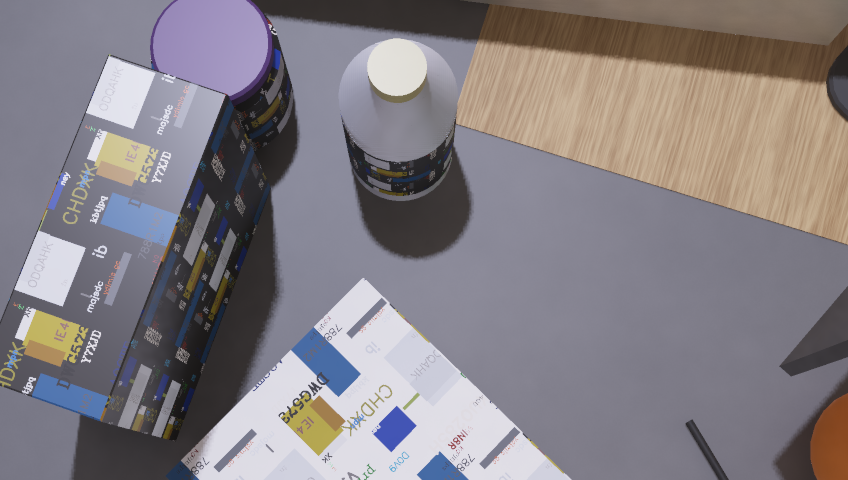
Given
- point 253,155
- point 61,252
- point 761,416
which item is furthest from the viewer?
point 761,416

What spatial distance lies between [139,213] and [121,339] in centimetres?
5.9

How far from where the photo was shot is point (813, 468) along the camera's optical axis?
0.818 meters

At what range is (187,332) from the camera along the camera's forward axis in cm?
77.2

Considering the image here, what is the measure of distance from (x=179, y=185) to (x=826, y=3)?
400 mm

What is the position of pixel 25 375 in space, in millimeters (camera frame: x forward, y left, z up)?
(650, 182, -62)

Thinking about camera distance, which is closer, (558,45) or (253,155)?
(253,155)

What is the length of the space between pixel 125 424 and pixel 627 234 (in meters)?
0.336

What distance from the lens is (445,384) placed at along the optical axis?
0.823 m

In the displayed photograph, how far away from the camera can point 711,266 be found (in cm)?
87.0

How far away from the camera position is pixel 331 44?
89.5 cm

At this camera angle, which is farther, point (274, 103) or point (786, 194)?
point (786, 194)

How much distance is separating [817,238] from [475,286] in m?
0.212

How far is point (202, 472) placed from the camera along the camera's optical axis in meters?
0.813

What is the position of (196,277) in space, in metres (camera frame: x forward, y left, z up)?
(0.747, 0.119, -0.020)

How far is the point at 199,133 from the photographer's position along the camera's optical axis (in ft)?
2.202

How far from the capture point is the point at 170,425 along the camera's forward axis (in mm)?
814

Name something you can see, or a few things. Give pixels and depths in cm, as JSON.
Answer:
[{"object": "bottle", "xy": [399, 118], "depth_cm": 73.9}]
